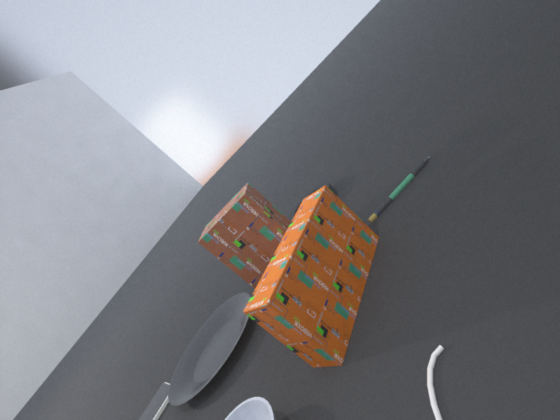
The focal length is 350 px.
| the plate at pixel 209,350 behind the box at pixel 316,280 (depth) | 9.7 inches |
| pixel 246,265 to the box at pixel 316,280 dist | 7.6 inches |
| the pen at pixel 398,190 or pixel 234,298 farther away | Pixel 234,298 |
| 3D distance between the pen at pixel 398,190 and the plate at pixel 209,350 | 15.9 inches |
| distance camera to pixel 379,227 | 18.0 inches |
| pixel 248,346 distance from lens | 19.9 inches |
| pixel 554,214 camera range | 10.6 inches |
| pixel 425,174 depth estimate | 18.1 inches |
